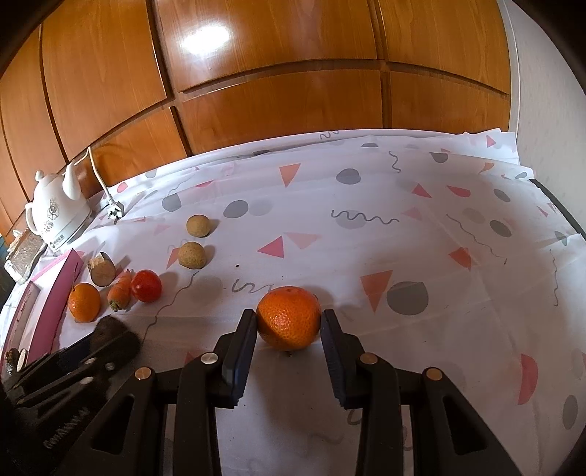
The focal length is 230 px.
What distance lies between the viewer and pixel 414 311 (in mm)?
130

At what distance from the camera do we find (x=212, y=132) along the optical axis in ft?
1.196

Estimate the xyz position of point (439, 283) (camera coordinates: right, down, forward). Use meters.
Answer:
(0.114, 0.020, 0.140)

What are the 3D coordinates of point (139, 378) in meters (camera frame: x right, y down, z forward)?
(-0.055, 0.045, 0.061)

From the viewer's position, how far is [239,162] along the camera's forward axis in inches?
14.07

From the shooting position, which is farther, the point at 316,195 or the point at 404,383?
the point at 316,195

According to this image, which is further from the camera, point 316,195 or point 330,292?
point 316,195

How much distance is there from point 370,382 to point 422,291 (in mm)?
100

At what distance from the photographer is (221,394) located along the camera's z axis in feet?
0.215

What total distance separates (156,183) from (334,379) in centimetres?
45.1

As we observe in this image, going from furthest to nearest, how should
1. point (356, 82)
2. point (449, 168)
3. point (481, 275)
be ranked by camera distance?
point (356, 82), point (449, 168), point (481, 275)

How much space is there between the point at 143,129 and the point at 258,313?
458 millimetres

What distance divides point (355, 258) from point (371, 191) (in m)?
0.108

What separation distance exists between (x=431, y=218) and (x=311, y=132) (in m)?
0.277

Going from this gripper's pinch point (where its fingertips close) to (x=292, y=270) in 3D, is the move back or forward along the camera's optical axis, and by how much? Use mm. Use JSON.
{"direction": "forward", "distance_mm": 49}

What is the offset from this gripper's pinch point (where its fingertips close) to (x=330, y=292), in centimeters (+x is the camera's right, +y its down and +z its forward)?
(2.9, -1.1, 2.7)

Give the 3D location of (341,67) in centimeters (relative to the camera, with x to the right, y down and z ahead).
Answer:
(9.3, -32.7, 28.1)

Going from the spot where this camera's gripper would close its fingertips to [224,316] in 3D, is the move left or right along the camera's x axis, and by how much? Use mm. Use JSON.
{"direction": "left", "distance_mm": 47}

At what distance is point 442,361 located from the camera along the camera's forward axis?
101 mm

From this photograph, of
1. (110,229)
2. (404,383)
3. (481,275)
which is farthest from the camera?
(110,229)

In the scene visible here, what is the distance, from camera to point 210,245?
220mm

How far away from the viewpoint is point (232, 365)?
76 millimetres

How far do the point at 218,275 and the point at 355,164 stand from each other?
0.206 m

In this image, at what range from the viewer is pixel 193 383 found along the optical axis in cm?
6.4

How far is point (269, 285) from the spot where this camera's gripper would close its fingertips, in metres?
0.046

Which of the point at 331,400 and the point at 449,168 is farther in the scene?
the point at 449,168

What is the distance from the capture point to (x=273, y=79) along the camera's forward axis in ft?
0.984
